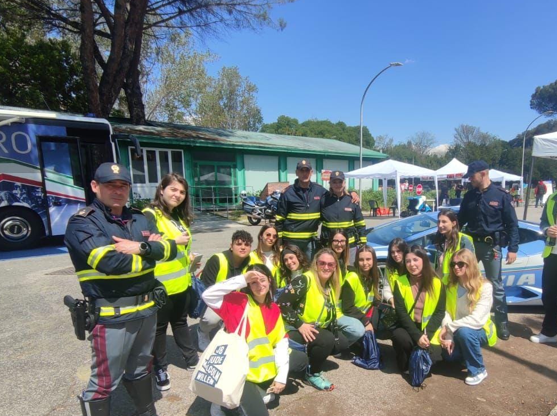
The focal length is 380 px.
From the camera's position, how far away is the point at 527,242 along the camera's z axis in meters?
4.50

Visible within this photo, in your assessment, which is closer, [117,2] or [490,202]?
[490,202]

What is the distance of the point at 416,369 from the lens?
299cm

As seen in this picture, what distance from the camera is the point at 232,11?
15818 millimetres

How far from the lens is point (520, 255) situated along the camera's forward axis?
4364 mm

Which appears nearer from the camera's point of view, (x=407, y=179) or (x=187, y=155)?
(x=187, y=155)

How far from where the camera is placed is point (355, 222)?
444 centimetres

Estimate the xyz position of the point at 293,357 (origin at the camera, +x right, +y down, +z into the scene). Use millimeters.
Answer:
(121, 1165, 2918)

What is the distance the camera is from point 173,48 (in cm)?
2917

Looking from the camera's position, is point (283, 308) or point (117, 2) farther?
point (117, 2)

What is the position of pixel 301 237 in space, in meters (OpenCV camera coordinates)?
(0.27, 0.34, 4.38)

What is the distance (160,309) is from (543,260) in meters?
4.19

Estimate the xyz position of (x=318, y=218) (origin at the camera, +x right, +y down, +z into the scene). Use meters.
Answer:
(0.47, 0.12, 4.42)

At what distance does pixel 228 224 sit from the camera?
1419cm

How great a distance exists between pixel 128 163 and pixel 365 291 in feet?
48.2

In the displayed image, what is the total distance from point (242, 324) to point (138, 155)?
7.53 meters

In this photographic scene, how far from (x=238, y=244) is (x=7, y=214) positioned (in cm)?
771

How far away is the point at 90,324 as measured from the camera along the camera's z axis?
215cm

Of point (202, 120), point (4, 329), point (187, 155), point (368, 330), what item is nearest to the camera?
point (368, 330)

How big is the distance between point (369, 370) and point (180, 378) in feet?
5.49

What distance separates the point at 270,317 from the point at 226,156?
1726 cm

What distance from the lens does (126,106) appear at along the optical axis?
2523 cm

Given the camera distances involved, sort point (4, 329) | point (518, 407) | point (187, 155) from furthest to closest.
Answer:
point (187, 155)
point (4, 329)
point (518, 407)
